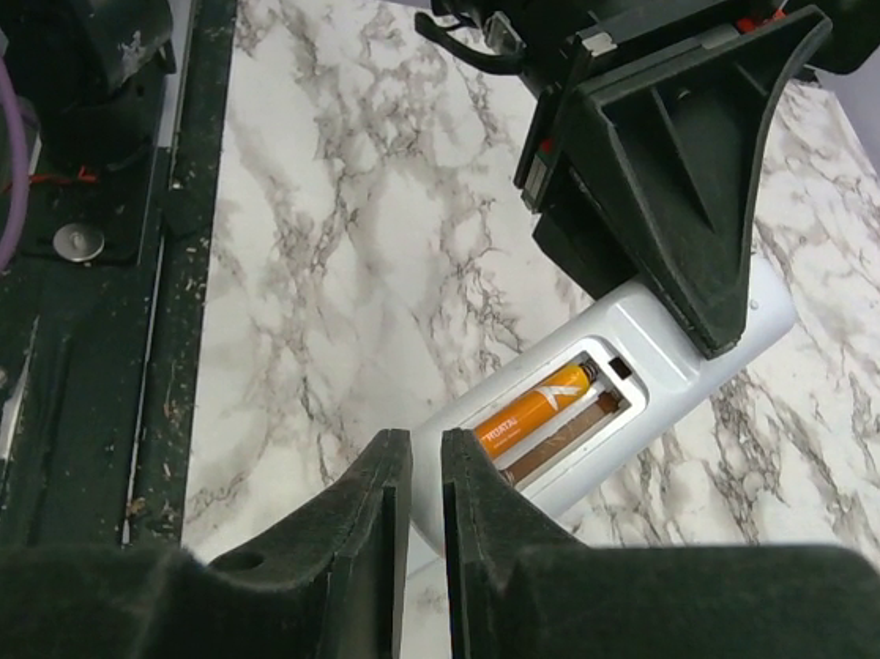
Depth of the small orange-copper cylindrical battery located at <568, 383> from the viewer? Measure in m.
0.178

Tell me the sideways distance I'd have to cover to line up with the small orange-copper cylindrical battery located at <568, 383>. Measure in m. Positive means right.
0.040

